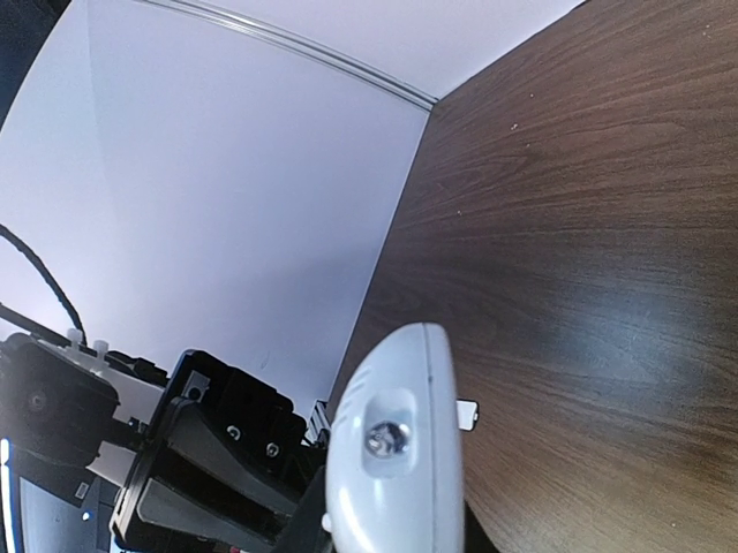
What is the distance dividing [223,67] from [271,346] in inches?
24.05

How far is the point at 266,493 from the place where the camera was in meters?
0.106

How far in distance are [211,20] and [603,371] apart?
0.943 metres

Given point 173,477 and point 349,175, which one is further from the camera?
point 349,175

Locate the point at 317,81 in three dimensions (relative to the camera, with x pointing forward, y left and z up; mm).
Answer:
(784, 125, 425)

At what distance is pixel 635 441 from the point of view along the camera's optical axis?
0.621 ft

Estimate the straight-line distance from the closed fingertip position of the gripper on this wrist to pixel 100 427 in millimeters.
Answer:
101

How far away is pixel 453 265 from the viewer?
19.40 inches

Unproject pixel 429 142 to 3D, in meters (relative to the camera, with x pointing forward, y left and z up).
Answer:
(0.751, -0.110, 0.265)

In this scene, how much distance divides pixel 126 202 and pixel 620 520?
34.81 inches

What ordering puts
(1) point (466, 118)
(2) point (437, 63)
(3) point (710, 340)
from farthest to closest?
(2) point (437, 63) → (1) point (466, 118) → (3) point (710, 340)

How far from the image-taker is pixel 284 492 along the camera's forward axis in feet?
0.350

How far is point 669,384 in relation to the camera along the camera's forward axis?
183 millimetres

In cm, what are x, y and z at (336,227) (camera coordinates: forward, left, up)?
(81.0, 8.0, 9.8)

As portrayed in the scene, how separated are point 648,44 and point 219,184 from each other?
2.448ft

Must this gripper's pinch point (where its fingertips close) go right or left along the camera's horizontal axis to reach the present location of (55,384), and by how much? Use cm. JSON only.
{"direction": "left", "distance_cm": 10.7}

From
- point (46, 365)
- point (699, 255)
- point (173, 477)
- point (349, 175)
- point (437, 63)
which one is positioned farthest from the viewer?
point (349, 175)

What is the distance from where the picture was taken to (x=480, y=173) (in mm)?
509

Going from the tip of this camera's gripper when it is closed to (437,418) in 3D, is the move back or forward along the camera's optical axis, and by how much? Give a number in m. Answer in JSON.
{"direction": "back", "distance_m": 0.043}

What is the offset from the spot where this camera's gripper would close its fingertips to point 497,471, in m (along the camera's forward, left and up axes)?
(0.199, -0.102, -0.112)

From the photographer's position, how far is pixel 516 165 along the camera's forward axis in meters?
0.430

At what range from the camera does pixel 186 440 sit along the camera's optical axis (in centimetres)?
12.3

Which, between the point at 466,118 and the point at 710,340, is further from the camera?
the point at 466,118

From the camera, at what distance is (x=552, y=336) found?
0.294 metres

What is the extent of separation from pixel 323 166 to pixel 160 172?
13.53 inches

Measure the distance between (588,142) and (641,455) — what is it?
277 mm
